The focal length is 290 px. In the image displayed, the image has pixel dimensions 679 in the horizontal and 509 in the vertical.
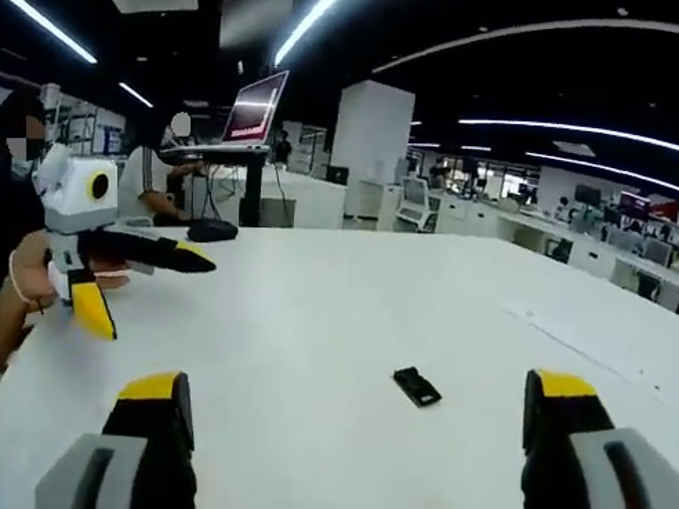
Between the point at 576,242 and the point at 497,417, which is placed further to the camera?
the point at 576,242

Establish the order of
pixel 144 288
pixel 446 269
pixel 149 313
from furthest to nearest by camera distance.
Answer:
1. pixel 446 269
2. pixel 144 288
3. pixel 149 313

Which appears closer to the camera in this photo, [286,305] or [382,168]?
[286,305]

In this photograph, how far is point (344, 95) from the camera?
502.6 cm

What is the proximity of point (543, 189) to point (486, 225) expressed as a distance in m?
3.425

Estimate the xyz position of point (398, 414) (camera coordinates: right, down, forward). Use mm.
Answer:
(42, 121, 191)

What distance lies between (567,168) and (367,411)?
5992 millimetres

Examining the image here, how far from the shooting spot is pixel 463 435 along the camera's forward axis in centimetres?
16.9

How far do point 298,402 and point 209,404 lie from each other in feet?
0.216

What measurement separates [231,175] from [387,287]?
5.625 feet

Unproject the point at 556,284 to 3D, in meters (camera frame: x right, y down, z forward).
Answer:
(0.541, 0.078, 0.573)

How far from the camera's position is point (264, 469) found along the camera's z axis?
0.425 feet

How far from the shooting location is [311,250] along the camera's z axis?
57.6 centimetres

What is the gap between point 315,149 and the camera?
17.753ft

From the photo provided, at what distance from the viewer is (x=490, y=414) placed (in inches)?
7.41

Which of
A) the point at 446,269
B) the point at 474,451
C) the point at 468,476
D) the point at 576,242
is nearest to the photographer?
the point at 468,476

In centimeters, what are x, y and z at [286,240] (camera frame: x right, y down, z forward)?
(-11.5, -3.0, 61.8)

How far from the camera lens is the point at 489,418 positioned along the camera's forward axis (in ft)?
0.602

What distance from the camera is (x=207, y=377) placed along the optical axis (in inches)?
7.67

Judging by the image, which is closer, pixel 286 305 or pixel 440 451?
pixel 440 451

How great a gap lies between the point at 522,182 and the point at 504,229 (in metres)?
3.281

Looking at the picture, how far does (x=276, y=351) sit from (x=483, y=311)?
31.5 centimetres

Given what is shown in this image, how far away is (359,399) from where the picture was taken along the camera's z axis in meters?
0.204
